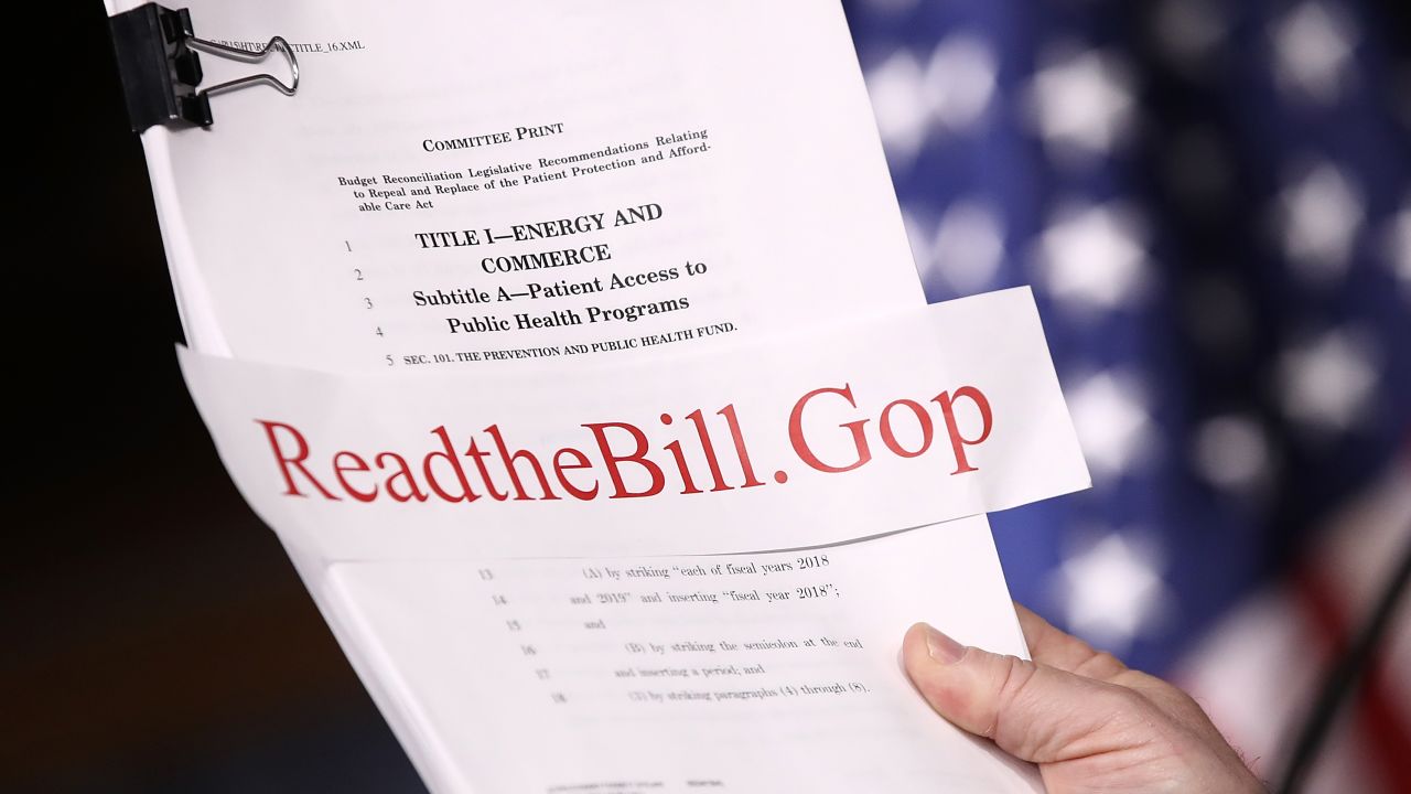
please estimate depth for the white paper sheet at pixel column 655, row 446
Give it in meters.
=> 0.426 meters
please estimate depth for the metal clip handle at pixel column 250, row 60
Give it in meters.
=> 0.413 meters
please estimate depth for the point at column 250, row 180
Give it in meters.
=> 0.428 meters
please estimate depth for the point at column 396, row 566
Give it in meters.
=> 0.461 meters
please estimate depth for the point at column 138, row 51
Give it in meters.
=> 0.425 meters
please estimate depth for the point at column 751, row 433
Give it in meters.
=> 0.419 meters
